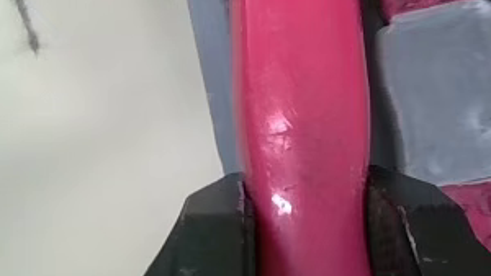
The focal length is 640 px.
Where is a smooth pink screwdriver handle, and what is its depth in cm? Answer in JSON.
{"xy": [301, 90], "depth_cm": 9.2}
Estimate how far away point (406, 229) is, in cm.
7.4
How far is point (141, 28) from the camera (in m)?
0.148
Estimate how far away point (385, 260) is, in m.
0.080
